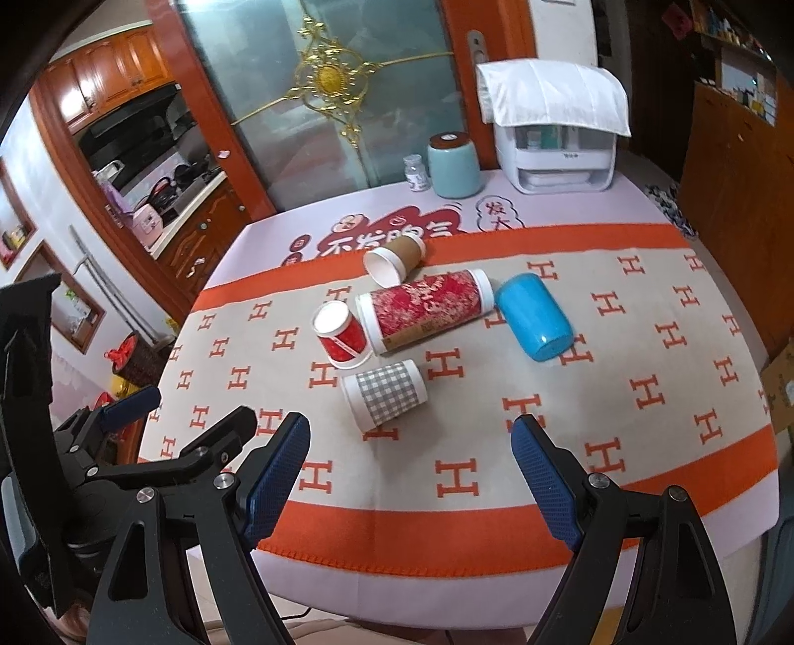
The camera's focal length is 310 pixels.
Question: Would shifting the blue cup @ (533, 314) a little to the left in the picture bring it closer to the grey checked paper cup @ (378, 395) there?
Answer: Yes.

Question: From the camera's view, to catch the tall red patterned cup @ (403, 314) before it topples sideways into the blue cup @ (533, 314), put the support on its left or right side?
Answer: Right.

